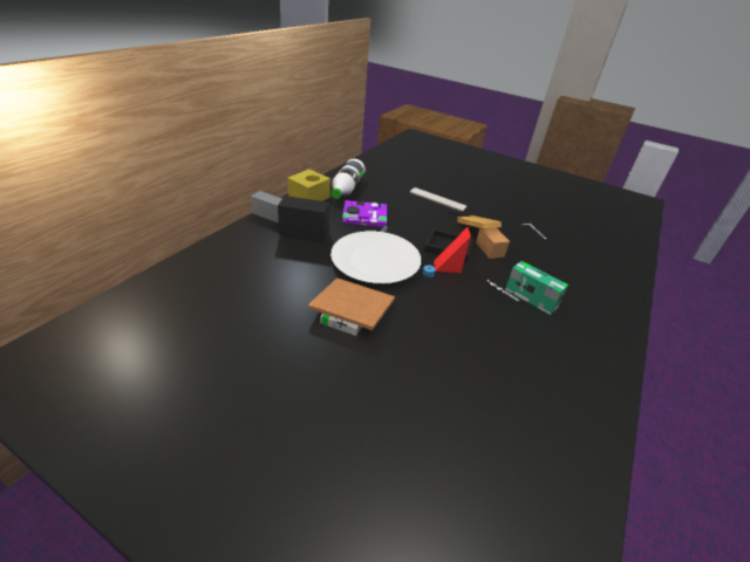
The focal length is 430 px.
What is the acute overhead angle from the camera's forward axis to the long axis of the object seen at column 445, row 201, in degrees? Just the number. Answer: 61
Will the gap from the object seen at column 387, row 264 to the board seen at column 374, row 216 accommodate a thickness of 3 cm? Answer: Yes
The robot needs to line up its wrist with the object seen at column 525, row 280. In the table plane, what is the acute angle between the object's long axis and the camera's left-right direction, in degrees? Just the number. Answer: 44
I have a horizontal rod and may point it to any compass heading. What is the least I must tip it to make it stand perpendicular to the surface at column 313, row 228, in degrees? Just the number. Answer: 0
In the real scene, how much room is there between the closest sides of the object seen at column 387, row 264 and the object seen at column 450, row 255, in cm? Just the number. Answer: 4
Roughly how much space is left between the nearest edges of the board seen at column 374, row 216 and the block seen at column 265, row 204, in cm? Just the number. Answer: 15
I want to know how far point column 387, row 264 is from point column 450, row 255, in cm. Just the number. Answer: 16
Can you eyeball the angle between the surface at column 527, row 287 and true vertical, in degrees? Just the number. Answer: 0
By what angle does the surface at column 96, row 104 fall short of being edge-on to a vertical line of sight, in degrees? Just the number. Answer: 0
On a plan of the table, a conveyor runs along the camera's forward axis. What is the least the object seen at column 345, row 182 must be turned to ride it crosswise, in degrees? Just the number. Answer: 75
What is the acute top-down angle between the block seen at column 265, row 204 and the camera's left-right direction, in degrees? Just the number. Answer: 28
